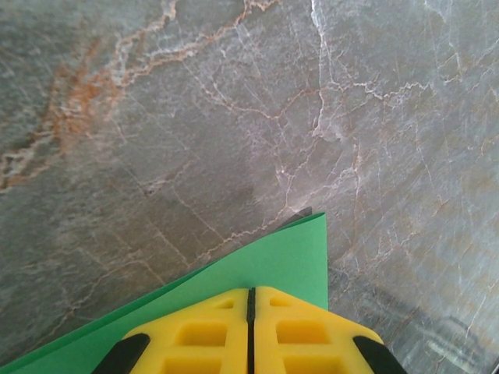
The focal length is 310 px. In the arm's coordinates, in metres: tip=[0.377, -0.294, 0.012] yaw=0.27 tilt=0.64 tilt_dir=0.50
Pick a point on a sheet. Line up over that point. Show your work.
Sheet: at (281, 257)
Where the gripper would land: (248, 300)
Gap right in the image ≈ 0.011 m
Gap up in the image ≈ 0.013 m
Image right, in the arm's axes = (cos(yaw), sin(yaw)) = (cos(0.27), sin(0.27)) = (0.964, 0.267)
Image up, in the arm's axes = (-sin(yaw), cos(yaw)) = (-0.267, 0.964)
Move = gap right * image right + gap up * image up = 0.011 * (0.964, 0.267) + 0.013 * (-0.267, 0.964) = (0.007, 0.015) m
New position = tip + move = (0.377, -0.294) + (0.007, 0.015) = (0.384, -0.279) m
Distance to move = sqrt(0.007^2 + 0.015^2) = 0.017 m
Lined up before the move (within 0.02 m)? 0.017 < 0.02, so yes
